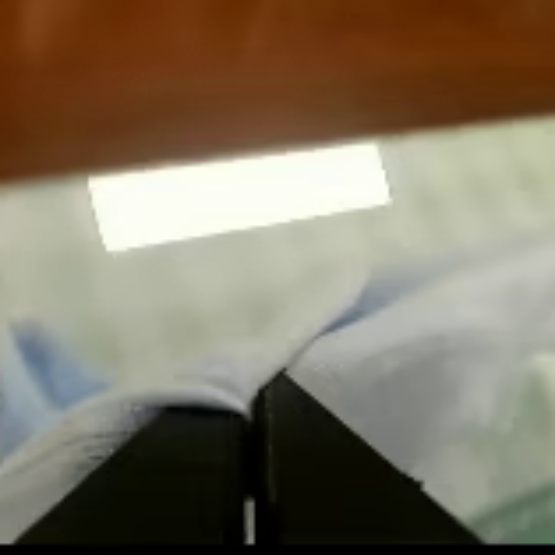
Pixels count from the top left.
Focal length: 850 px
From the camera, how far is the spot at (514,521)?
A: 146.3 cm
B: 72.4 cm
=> B
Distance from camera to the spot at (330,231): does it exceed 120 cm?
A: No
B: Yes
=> A
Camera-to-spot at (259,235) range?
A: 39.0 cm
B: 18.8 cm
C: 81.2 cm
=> C
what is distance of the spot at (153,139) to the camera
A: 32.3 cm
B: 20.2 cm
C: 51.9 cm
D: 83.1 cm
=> D
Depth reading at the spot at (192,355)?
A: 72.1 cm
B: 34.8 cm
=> A
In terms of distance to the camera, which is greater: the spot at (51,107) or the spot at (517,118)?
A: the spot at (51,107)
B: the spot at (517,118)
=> B
